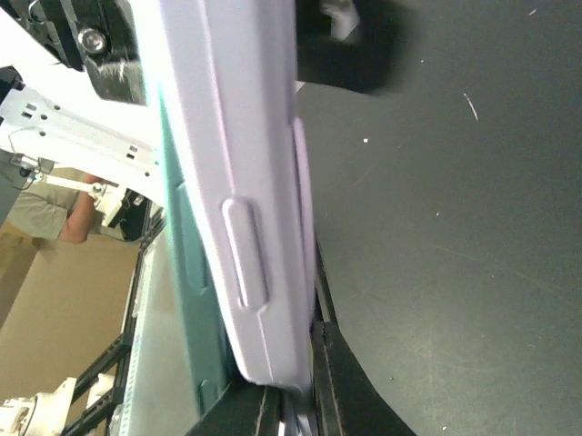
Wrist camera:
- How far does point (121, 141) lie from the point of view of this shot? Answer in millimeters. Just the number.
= 403
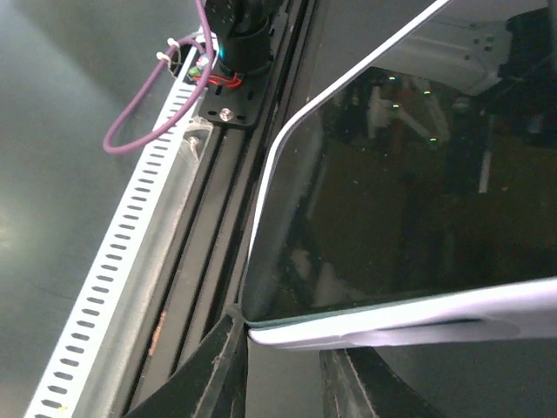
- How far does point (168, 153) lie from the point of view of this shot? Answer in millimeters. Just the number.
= 390
